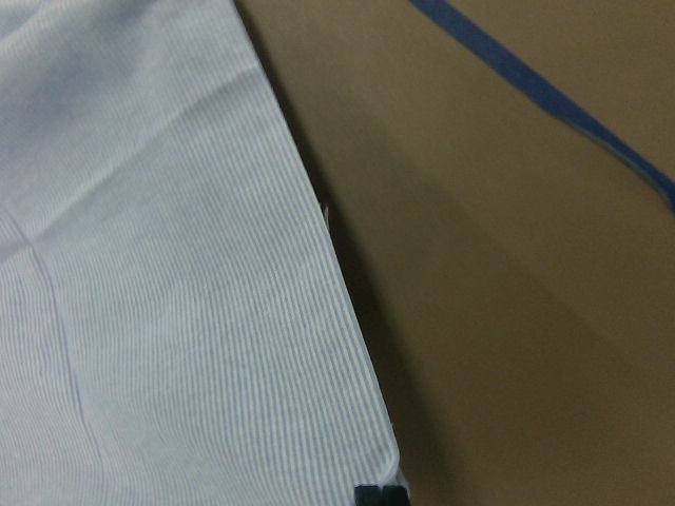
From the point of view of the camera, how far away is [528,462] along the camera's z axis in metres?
0.204

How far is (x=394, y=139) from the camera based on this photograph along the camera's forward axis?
218 mm

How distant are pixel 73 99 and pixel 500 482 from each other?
0.281 metres

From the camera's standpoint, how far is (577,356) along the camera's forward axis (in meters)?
0.199

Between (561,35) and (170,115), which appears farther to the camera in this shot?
(170,115)

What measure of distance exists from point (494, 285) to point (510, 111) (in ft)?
0.242

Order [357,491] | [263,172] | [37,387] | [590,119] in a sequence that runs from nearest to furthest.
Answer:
[357,491] → [590,119] → [263,172] → [37,387]

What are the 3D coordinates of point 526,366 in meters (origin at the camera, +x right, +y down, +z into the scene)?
(0.079, 0.048, 0.204)

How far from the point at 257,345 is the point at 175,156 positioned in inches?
4.08

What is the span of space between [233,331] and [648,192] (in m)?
0.182

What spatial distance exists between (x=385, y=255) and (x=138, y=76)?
0.158 meters

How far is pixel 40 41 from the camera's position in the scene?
0.262 m

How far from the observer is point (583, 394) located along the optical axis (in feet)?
0.651

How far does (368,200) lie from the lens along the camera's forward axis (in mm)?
222

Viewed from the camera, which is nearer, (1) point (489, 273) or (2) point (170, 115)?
(1) point (489, 273)

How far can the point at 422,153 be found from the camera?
8.47 inches

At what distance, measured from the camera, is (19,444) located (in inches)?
10.50

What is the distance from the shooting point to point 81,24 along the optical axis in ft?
0.850

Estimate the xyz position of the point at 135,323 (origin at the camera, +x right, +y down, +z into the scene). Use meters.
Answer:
(-0.100, 0.035, 0.239)

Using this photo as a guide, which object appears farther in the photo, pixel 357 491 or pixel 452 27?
pixel 452 27

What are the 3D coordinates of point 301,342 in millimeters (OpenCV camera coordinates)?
(-16, 39, 212)

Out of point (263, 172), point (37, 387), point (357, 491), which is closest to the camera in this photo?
point (357, 491)

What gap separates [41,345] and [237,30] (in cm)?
19.4
